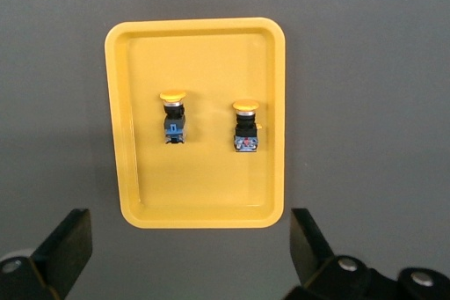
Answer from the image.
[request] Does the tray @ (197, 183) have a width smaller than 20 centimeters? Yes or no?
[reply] no
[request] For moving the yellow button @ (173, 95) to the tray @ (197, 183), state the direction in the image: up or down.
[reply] down
